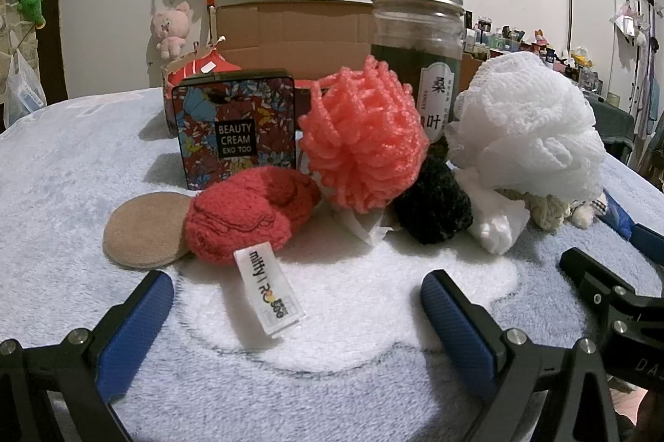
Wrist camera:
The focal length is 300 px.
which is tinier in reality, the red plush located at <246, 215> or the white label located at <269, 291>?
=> white label
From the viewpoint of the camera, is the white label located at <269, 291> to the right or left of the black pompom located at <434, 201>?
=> left
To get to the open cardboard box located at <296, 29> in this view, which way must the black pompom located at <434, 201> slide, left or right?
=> left
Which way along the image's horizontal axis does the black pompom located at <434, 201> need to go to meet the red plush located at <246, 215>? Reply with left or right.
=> left
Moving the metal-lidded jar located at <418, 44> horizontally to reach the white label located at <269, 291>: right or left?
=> left
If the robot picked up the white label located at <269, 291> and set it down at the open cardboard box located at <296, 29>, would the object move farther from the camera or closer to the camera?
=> farther
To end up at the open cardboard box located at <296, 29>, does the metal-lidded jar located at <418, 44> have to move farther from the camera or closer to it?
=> farther
